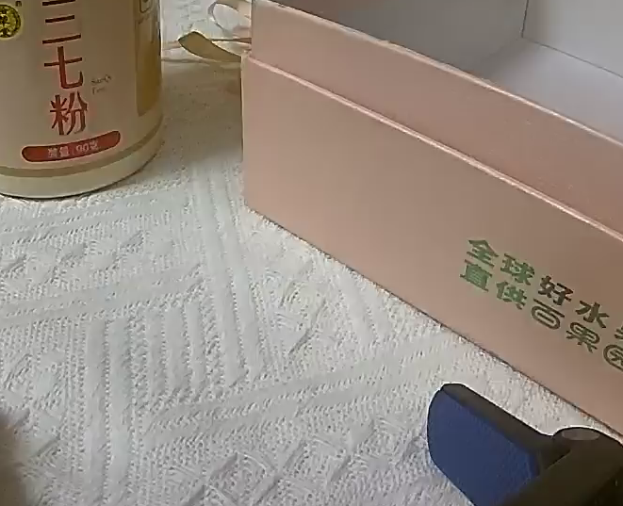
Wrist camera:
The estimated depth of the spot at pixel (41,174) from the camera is 205 mm.
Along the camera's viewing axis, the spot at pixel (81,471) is 142 mm out.
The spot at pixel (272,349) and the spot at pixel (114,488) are 55 mm apart.
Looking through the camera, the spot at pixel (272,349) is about 177 mm away.
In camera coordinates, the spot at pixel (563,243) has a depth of 150 mm.
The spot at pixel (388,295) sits 196 mm from the camera.
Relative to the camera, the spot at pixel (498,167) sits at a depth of 154 mm.
